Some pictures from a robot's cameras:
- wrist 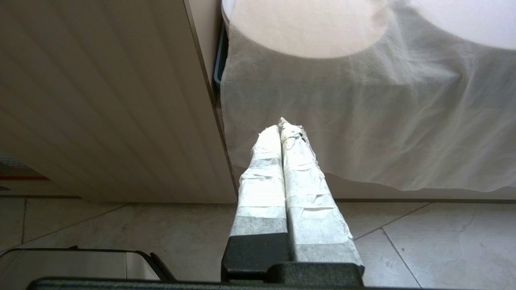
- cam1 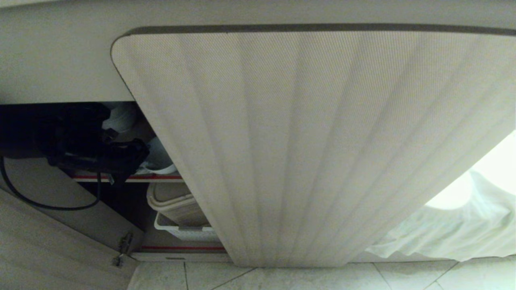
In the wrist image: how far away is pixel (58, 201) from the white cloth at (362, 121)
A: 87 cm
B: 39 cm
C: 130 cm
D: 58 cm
A
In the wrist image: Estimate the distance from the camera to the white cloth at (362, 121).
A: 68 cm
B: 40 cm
B
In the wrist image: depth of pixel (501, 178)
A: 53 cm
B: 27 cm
A
